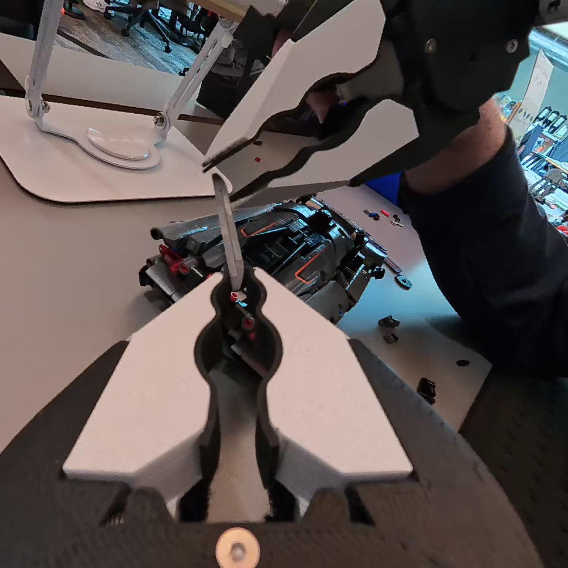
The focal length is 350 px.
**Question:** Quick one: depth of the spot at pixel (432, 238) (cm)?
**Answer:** Approximately 34.5 cm.

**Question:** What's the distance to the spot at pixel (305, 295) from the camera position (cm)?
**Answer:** It's about 22.2 cm away.

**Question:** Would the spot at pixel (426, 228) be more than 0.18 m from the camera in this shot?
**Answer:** yes

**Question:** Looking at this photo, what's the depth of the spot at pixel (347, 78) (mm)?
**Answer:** 173 mm.

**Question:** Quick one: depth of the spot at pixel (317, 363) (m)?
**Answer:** Roughly 0.088 m from the viewpoint.

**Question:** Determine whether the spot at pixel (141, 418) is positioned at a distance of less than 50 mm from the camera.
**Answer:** no

